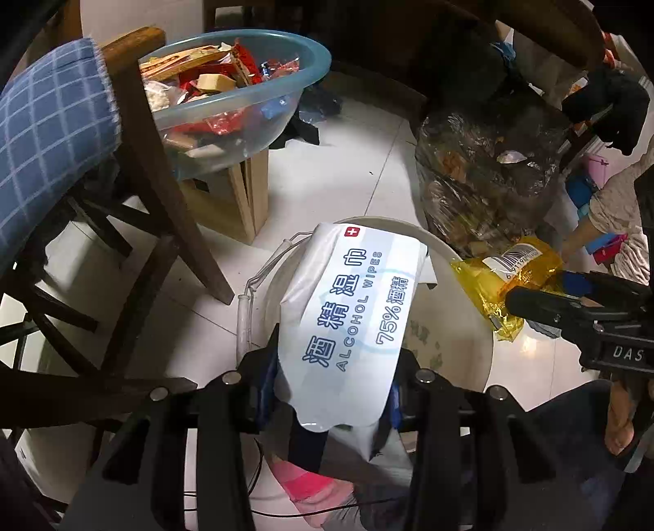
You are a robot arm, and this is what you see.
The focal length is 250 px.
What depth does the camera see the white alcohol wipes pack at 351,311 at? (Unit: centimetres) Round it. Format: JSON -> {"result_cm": 10}
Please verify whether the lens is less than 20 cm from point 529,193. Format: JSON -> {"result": false}
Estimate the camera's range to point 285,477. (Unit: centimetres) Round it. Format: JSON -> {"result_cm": 29}
